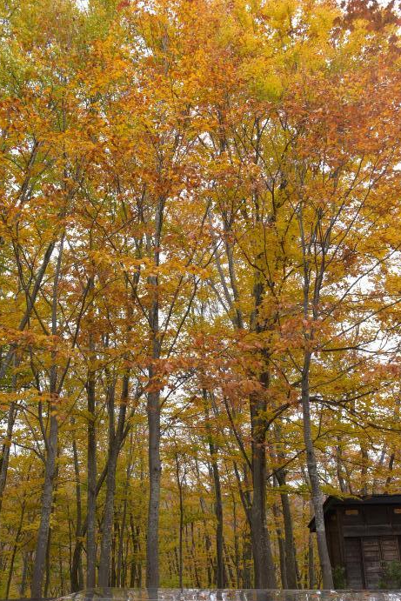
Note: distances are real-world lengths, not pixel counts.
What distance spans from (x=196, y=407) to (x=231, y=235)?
5.64 metres

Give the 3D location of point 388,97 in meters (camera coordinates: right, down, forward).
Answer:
(2.66, -2.87, 7.79)

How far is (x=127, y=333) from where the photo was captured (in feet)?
30.3

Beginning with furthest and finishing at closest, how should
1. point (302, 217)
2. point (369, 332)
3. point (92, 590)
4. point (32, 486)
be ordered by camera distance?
point (32, 486) > point (369, 332) > point (302, 217) > point (92, 590)

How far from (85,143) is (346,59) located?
488 cm

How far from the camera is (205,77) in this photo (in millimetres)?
8733

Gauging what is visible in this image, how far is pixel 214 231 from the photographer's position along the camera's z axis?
1049 centimetres

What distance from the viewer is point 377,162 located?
7.99 m

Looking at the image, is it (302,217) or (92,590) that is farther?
(302,217)

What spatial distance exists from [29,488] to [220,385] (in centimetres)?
1210

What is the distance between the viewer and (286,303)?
8121 mm

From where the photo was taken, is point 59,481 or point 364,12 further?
point 59,481

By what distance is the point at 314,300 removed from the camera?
8.49 m

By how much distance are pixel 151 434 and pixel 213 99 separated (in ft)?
18.0

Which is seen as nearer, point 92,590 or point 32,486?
point 92,590

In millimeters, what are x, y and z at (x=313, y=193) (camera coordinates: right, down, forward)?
(1670, -1582, 8146)

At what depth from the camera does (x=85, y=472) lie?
74.7ft

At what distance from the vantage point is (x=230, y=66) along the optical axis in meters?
9.01

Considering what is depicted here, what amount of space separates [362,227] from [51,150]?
5190 mm

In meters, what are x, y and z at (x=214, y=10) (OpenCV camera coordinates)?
(0.25, -5.24, 9.89)

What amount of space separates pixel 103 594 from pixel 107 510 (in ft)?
18.5

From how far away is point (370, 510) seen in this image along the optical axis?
14672 mm

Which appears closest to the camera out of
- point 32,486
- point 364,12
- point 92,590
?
point 364,12
